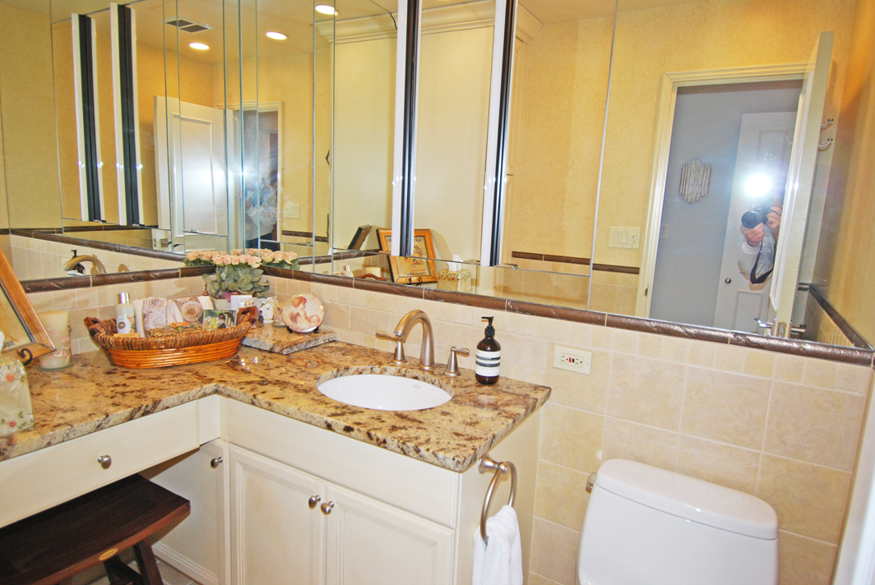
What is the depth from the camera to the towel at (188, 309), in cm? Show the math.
Edges: (175, 311), (203, 311)
True size across the view ≈ 9.9 cm
Size in pixels = 203 − 175 = 28 px
Focal length ≈ 510 px
Depth = focal length × true size / size in pixels = 510 × 9.9 / 28 = 180.3 cm
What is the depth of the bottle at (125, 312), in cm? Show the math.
Edges: (123, 292), (126, 333)
True size across the view ≈ 13.4 cm
Size in pixels = √((126 − 123)² + (333 − 292)²) = 41 px
Depth = focal length × true size / size in pixels = 510 × 13.4 / 41 = 166.7 cm
